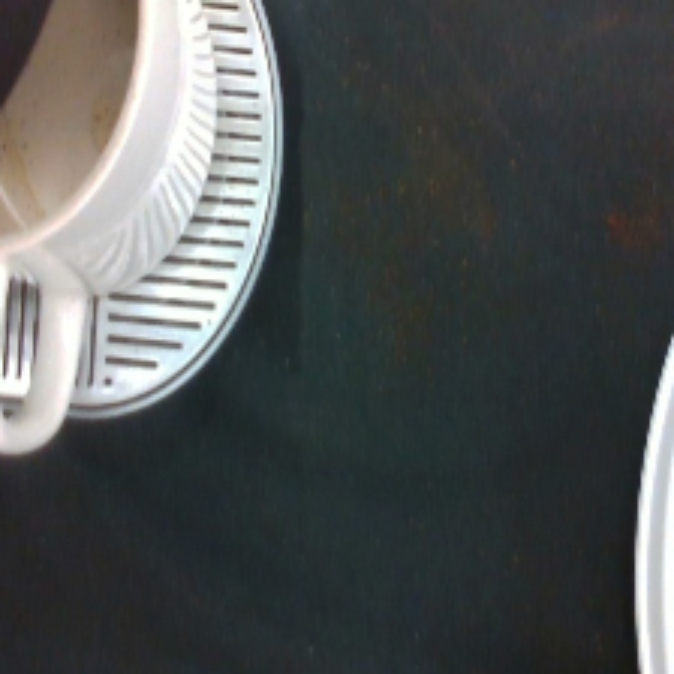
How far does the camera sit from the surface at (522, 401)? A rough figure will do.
0.32 metres
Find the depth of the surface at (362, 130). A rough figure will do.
0.32 metres
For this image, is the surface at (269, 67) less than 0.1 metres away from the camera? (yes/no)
no
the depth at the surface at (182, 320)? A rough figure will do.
0.30 metres
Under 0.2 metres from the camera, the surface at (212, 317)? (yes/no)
no
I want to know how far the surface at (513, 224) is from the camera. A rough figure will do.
0.32 metres
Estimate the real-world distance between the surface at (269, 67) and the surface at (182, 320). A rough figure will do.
0.08 metres
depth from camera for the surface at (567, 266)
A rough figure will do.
0.32 metres
